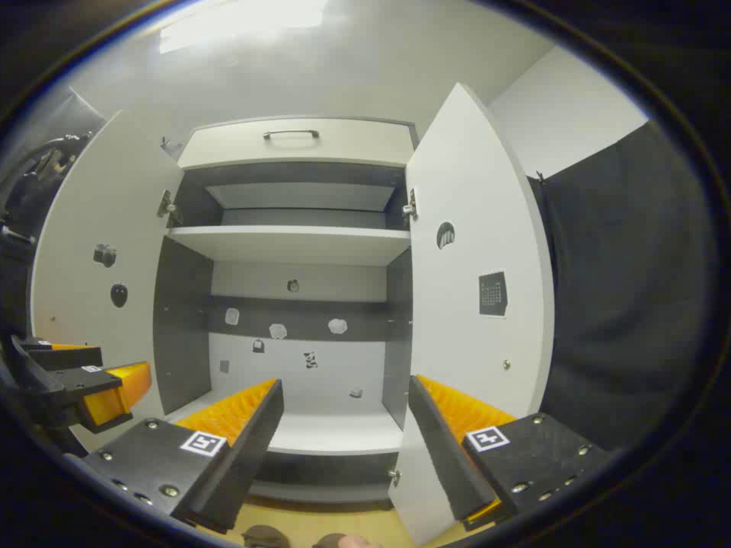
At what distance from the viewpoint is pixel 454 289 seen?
26.3 cm

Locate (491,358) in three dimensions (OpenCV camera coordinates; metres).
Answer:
(0.113, 0.083, 0.183)

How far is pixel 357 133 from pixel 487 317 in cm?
45.7

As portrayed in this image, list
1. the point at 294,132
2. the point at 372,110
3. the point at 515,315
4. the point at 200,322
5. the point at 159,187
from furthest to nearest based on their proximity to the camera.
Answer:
the point at 372,110 > the point at 200,322 > the point at 294,132 > the point at 159,187 > the point at 515,315

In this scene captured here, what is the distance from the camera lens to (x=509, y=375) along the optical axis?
15.5cm

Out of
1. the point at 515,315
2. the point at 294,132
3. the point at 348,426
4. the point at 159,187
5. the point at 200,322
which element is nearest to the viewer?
the point at 515,315

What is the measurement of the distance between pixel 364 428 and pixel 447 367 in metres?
0.339

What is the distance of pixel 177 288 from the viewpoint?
0.413m

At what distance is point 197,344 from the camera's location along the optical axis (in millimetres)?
492

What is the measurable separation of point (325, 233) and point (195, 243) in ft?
0.972

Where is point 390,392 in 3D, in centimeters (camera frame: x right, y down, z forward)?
(6.7, 32.9, 53.5)

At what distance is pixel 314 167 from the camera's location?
0.418 m

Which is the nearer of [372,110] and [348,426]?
[348,426]

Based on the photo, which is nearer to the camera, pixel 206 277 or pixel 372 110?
pixel 206 277

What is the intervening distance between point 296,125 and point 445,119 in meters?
0.327

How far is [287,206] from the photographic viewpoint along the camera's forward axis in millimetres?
628

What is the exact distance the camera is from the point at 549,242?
2.619 feet

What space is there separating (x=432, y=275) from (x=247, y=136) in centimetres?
47.5

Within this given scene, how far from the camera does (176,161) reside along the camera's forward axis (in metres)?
0.347

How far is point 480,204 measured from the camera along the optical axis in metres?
0.212

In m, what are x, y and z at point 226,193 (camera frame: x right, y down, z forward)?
(-0.346, -0.236, 0.514)

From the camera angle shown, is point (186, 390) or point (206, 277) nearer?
point (186, 390)

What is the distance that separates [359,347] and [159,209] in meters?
0.596
